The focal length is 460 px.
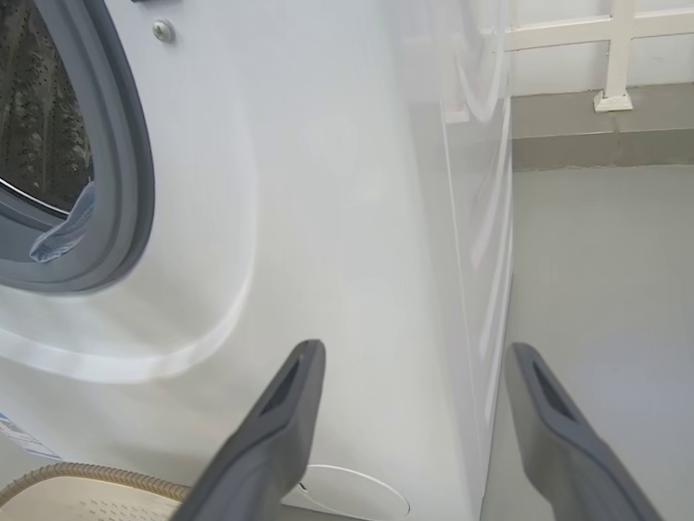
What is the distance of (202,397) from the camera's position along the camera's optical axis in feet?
1.10

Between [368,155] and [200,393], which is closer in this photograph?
[368,155]

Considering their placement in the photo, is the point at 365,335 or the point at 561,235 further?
the point at 561,235

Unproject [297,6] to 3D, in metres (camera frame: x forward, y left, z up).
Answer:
(0.143, 0.015, 0.078)

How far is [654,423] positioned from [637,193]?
0.45m

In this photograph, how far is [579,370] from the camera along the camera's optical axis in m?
0.49

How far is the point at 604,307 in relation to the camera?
21.67 inches

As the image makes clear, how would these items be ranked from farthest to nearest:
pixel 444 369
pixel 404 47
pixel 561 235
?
pixel 561 235 → pixel 444 369 → pixel 404 47

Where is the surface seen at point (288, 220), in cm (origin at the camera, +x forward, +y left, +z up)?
(20.0, 2.5, 1.7)

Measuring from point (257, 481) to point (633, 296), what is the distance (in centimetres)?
62.3

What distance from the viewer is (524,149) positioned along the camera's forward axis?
2.748 feet

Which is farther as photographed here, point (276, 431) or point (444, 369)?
point (444, 369)

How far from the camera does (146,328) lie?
33.6 cm

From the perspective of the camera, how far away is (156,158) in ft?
0.76

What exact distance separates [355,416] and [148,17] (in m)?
0.24

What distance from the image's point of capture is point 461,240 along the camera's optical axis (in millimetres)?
226

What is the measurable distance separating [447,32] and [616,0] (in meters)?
0.75

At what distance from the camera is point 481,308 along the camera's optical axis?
30.6cm

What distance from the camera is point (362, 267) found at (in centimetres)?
20.3

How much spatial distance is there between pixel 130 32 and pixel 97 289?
195 millimetres

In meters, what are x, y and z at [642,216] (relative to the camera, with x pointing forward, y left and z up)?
(0.668, -0.467, 0.070)

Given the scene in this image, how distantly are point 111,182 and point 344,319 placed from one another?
0.458 feet

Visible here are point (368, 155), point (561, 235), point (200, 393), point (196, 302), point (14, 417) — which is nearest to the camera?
point (368, 155)
